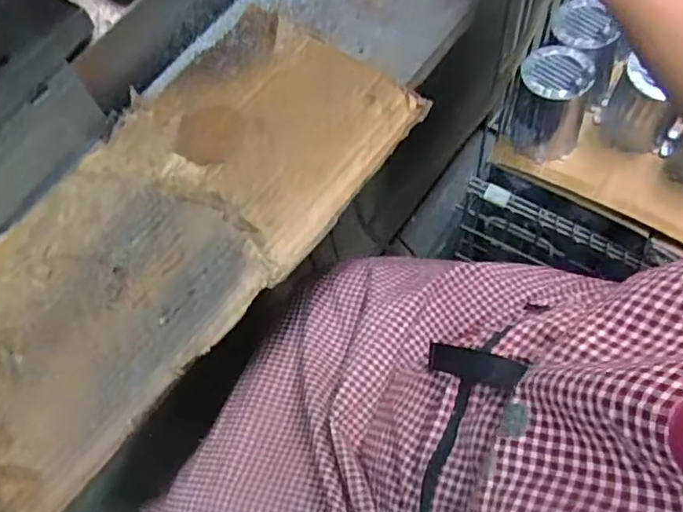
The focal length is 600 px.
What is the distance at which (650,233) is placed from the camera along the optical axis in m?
0.729

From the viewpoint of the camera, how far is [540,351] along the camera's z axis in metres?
0.442

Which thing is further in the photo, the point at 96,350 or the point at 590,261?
the point at 590,261

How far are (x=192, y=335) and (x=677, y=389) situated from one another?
13.71 inches

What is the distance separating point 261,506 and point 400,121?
0.376 m

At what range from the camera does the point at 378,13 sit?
58.3cm

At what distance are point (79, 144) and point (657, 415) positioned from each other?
515 millimetres

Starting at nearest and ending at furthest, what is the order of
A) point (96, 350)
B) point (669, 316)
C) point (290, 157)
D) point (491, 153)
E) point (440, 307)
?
point (669, 316) < point (96, 350) < point (290, 157) < point (440, 307) < point (491, 153)

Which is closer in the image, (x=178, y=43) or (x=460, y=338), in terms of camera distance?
(x=460, y=338)

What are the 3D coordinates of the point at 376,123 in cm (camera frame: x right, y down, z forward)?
(3.1, -11.2, 52.6)

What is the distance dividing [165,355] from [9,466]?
5.03 inches

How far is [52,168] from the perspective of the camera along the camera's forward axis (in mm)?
548

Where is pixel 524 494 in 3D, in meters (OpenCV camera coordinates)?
(0.090, 0.117, 0.281)

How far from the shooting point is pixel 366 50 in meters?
0.568

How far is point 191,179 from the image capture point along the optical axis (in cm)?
52.9

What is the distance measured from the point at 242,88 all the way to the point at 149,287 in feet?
0.647

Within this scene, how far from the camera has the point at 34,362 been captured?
0.469 metres

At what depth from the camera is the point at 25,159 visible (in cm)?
52.7

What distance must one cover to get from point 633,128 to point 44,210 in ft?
2.127

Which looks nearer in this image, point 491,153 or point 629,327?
point 629,327

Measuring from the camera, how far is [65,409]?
0.450 m

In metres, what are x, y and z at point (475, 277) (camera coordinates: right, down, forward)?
(0.132, 0.021, 0.580)

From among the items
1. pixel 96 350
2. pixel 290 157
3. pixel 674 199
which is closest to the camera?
pixel 96 350
